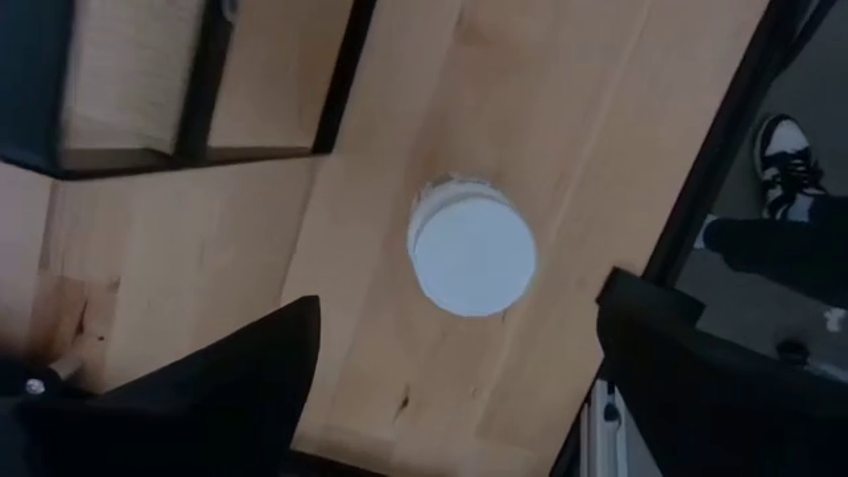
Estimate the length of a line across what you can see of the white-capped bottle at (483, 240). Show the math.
Real size ~ 4.3 cm
Opposite edges: (413, 266), (528, 225)
Size in the image = sqrt((528 - 413)**2 + (266 - 225)**2) = 122 px
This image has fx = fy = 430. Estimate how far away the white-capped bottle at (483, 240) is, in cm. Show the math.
Depth = focal length * real size / size in the image = 430 * 4.3 / 122 = 15.2 cm
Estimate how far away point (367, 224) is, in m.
0.244
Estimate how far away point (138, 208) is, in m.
0.238
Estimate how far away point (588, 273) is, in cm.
25.4
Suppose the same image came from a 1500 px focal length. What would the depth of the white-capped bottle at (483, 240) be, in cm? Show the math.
Depth = focal length * real size / size in the image = 1500 * 4.3 / 122 = 52.9 cm
